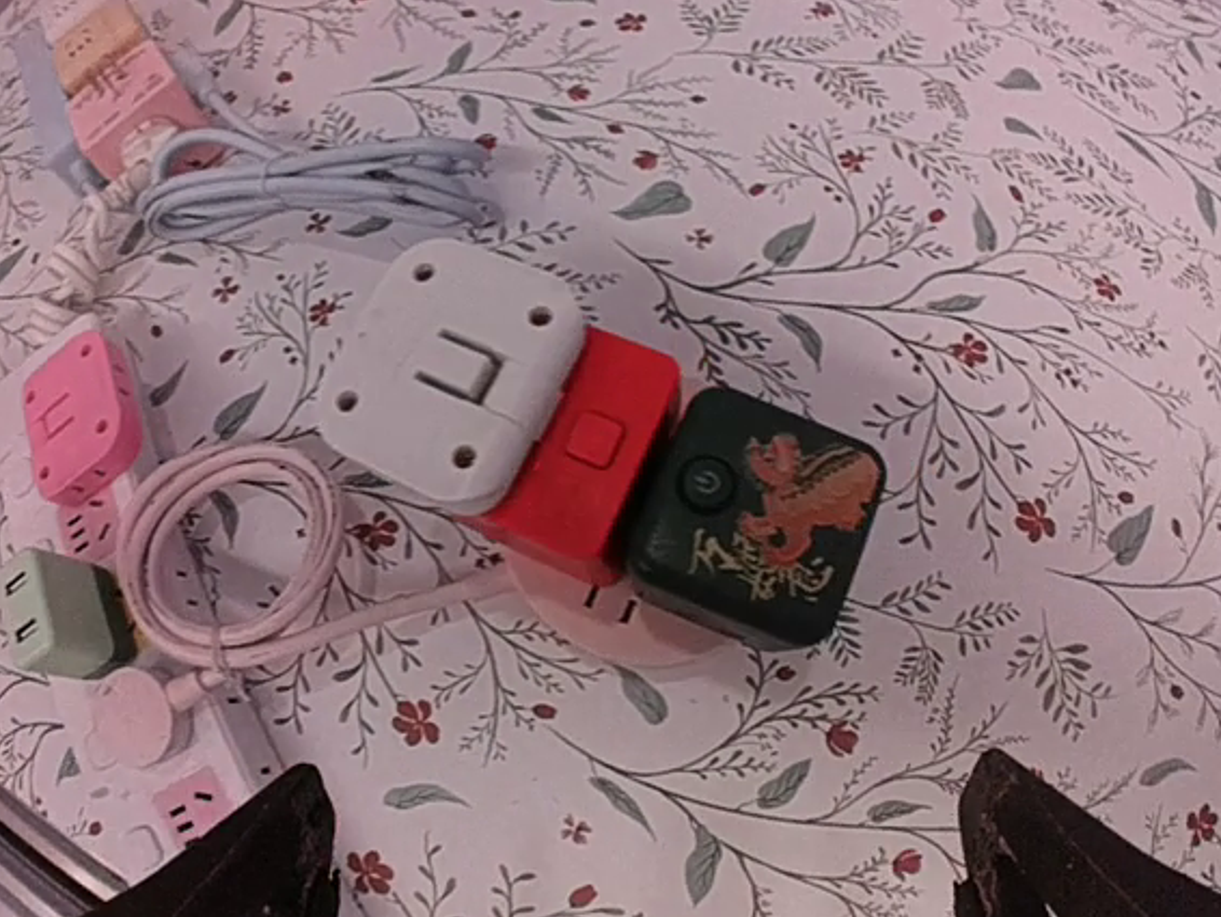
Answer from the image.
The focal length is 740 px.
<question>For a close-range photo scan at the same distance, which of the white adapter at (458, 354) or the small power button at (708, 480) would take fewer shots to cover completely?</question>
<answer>the small power button</answer>
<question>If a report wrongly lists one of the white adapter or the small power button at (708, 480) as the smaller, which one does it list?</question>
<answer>the white adapter</answer>
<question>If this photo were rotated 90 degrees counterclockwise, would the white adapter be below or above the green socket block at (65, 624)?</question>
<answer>above</answer>
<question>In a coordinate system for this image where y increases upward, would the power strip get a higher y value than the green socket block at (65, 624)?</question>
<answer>no</answer>
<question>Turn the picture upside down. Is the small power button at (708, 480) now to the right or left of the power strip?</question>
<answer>left</answer>
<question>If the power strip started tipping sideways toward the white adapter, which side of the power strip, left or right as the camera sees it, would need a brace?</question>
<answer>right</answer>
